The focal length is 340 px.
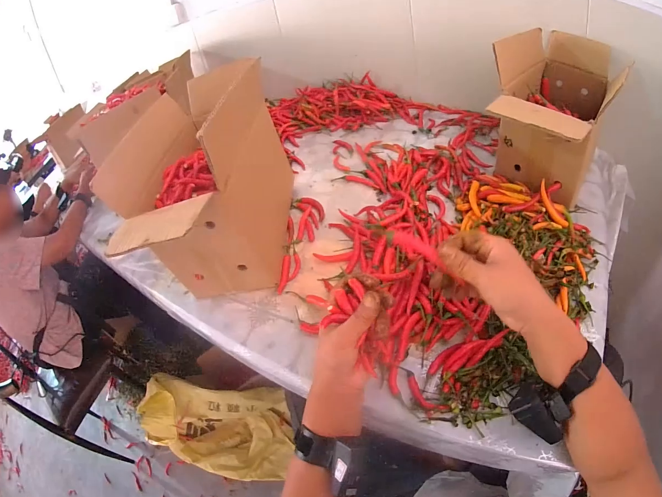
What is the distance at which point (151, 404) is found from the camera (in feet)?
2.730

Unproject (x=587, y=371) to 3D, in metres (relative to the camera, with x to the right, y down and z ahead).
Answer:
(0.231, 0.113, 0.228)

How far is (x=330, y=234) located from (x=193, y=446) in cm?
91.9

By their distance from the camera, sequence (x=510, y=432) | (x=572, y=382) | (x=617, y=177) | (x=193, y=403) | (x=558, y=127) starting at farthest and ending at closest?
1. (x=193, y=403)
2. (x=617, y=177)
3. (x=558, y=127)
4. (x=510, y=432)
5. (x=572, y=382)

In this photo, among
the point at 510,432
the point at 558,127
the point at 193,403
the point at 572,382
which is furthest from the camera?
the point at 193,403

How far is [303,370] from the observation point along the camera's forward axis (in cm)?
40.1

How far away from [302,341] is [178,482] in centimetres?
103.8

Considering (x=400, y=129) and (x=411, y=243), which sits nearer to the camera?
(x=411, y=243)

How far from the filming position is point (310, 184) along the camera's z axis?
0.657 m

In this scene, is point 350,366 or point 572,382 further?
point 350,366

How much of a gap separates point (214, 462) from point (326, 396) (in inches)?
33.13

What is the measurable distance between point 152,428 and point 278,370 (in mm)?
735

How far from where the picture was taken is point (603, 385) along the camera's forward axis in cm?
21.8

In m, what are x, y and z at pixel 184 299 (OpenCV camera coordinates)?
(-0.251, 0.083, 0.532)

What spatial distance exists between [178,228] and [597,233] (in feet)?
1.945

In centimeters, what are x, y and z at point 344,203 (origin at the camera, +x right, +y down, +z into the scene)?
(2.3, -7.9, 59.3)

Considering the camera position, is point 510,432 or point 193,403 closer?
point 510,432

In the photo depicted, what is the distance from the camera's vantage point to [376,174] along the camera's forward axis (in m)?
0.626

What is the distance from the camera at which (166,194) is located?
0.452 metres

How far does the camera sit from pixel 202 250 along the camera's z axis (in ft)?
1.402

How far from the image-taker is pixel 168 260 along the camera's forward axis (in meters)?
0.443

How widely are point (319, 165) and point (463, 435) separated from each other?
0.570 m

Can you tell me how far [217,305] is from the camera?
507 millimetres
